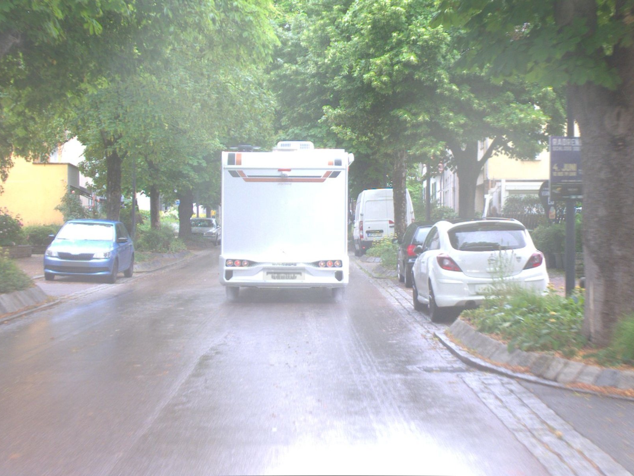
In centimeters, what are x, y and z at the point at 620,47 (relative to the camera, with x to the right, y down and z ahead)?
(284, -177, 1269)

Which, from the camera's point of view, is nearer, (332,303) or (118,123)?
(332,303)

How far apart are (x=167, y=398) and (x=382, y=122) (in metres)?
21.9

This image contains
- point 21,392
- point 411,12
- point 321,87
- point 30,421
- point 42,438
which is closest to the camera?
point 42,438

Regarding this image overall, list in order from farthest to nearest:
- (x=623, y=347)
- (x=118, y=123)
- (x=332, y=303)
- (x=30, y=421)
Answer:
(x=118, y=123), (x=332, y=303), (x=623, y=347), (x=30, y=421)

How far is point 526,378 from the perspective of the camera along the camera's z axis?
41.5 feet

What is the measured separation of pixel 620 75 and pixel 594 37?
439mm

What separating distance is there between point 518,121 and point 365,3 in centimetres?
447

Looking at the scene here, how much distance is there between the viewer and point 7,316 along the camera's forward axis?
64.3 feet

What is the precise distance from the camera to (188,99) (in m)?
37.2

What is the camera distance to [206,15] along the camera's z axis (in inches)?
844

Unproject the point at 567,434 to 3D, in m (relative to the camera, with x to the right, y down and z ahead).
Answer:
(1.78, 1.39, 9.67)

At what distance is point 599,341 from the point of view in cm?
1322

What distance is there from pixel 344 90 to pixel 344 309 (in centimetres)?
1131

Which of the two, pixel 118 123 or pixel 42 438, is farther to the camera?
pixel 118 123

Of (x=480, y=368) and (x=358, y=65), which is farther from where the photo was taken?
(x=358, y=65)

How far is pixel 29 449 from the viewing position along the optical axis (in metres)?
8.93

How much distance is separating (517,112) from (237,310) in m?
10.7

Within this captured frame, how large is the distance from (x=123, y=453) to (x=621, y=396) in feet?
15.3

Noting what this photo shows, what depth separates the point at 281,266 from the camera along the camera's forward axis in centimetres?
2303

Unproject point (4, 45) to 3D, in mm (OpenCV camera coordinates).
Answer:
(-4819, -2936, 20938)

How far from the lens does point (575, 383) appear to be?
39.4 ft

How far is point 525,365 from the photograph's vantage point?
42.3ft
